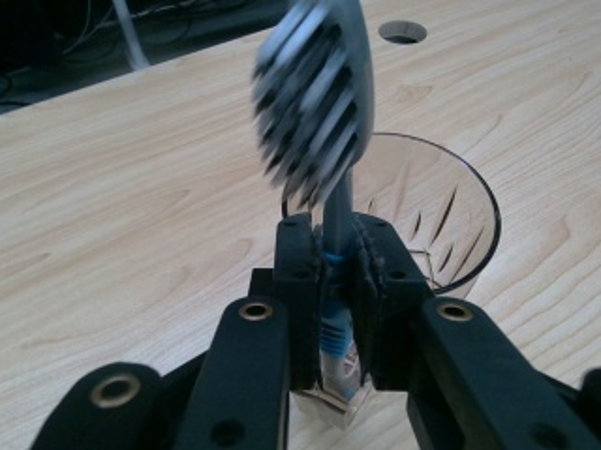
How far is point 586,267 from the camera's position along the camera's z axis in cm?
24.7

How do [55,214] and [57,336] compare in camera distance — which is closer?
[57,336]

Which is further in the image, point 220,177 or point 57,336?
point 220,177

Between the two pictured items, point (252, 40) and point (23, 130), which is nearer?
point (23, 130)

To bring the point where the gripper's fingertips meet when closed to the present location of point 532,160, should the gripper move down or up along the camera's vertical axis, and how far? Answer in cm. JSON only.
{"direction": "up", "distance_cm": 5.6}

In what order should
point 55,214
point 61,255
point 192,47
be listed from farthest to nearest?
point 192,47 → point 55,214 → point 61,255

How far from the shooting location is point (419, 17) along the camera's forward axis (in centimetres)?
44.0

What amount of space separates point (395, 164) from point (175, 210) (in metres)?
0.163

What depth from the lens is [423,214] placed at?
192mm

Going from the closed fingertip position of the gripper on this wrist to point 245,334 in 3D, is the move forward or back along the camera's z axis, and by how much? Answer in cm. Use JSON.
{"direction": "back", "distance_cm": 4.7}

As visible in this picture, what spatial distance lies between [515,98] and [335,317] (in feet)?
1.095

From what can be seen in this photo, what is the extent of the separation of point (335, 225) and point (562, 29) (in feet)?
1.530

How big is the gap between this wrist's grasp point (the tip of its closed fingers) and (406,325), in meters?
0.040

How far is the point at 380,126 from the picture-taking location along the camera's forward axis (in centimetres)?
32.9

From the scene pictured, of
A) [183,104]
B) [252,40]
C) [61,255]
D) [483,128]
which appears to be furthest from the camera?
[252,40]

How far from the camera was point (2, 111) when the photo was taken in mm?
1399

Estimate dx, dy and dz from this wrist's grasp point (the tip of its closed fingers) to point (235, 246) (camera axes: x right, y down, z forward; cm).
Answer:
(-4.8, 0.6, 14.6)

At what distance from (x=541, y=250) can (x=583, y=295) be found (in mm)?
34

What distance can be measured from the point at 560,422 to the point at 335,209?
0.054 meters

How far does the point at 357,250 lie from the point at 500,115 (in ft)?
0.989

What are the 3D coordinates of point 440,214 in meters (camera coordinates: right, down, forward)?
(0.063, -0.005, 0.184)

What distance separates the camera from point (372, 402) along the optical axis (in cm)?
20.1

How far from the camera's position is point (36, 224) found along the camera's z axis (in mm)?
272

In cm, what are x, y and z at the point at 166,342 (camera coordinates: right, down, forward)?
(-7.4, 6.4, 22.1)

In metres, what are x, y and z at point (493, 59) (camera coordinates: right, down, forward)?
(0.182, -0.158, 0.388)

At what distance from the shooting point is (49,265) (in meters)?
0.251

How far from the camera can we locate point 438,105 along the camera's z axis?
1.133 feet
